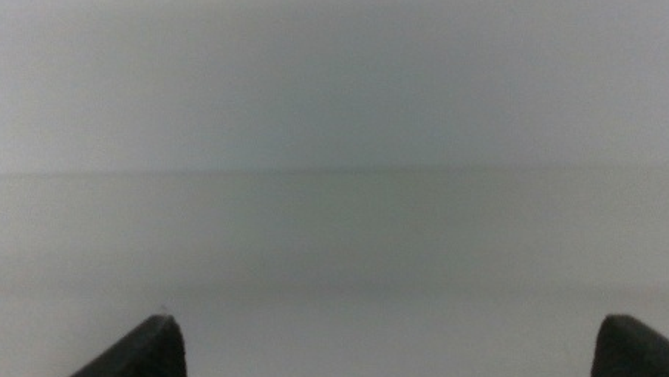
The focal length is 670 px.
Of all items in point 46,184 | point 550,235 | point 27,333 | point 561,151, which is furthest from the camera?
point 46,184

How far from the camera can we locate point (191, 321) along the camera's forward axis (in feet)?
1.647

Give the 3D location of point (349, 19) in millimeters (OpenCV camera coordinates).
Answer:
(13, -142, 566)

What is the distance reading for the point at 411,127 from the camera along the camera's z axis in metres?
0.616

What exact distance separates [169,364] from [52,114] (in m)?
0.617

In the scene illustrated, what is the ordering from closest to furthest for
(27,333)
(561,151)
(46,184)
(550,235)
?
(27,333), (550,235), (561,151), (46,184)

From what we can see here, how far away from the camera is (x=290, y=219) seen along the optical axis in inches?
23.57

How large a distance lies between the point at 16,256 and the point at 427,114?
386 millimetres

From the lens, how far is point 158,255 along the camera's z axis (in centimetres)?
57.4

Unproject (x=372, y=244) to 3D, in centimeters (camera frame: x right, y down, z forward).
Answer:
(3.2, 4.7, 55.6)

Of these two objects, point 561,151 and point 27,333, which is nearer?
point 27,333

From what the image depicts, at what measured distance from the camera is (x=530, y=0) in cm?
53.5

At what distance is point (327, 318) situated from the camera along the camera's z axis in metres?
0.489

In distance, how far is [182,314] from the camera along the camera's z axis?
509 mm

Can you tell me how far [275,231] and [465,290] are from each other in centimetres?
17.8

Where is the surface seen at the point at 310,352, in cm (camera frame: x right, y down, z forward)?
(-1.6, 11.4, 46.4)

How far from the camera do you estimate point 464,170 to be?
634 millimetres

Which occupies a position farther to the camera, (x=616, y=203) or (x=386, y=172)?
(x=386, y=172)

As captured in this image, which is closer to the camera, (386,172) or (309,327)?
(309,327)

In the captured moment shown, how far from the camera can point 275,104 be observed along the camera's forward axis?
622mm

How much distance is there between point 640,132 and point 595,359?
1.730 feet

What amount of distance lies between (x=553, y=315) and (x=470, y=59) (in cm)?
22.7

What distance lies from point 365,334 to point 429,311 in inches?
2.01
